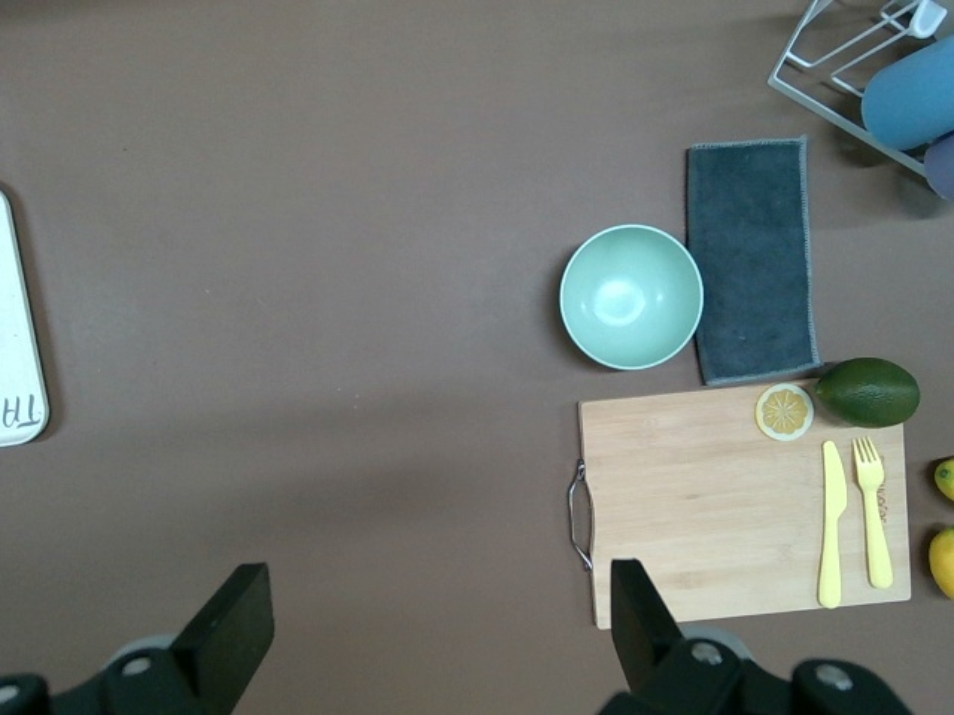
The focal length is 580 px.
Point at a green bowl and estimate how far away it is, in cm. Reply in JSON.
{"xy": [632, 295], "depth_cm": 57.2}
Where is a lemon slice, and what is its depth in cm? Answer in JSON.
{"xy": [784, 411], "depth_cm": 57.6}
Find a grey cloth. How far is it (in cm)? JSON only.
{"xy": [752, 262], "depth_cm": 57.9}
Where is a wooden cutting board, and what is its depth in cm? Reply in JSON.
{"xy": [699, 492], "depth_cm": 57.9}
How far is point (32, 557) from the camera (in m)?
0.582
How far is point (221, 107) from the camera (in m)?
0.564
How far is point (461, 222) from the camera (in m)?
0.574
